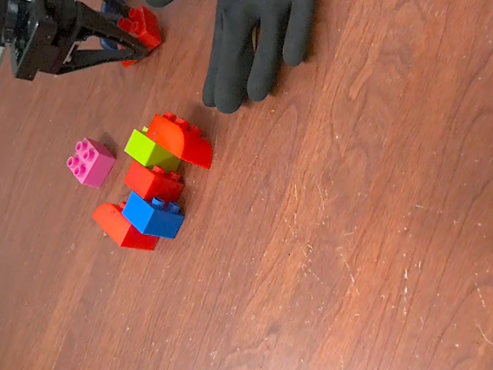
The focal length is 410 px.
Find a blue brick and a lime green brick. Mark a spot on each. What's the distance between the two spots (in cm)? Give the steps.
Blue brick: at (157, 216), depth: about 30.5 cm
Lime green brick: at (144, 150), depth: about 32.1 cm
Difference across the image: about 4.9 cm
Depth difference = 32.1 - 30.5 = 1.6 cm
Straight-line distance = sqrt(difference across the image^2 + depth difference^2) = sqrt(4.9^2 + 1.6^2) = 5.2 cm
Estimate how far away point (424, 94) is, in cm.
25.1
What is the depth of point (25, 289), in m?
0.41
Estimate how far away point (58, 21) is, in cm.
33.4
